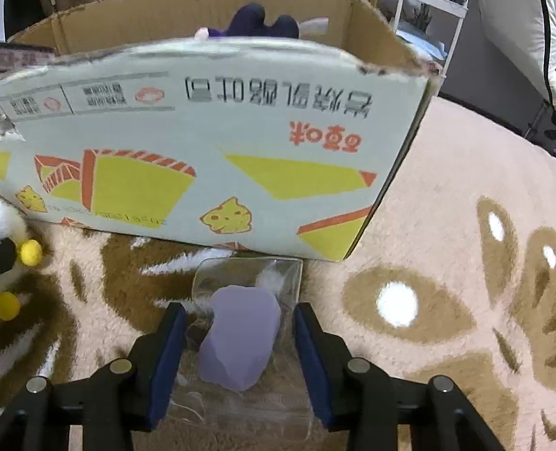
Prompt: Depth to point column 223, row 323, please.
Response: It's about 11.5 cm away.

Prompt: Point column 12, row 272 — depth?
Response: 13.3 cm.

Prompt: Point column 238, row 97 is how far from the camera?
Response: Depth: 7.3 cm.

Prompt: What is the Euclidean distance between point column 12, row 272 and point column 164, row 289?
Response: Best guess: 11.4 cm.

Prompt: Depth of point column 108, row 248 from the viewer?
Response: Roughly 15.7 cm.

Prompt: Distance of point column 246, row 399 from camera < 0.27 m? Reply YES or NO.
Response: YES

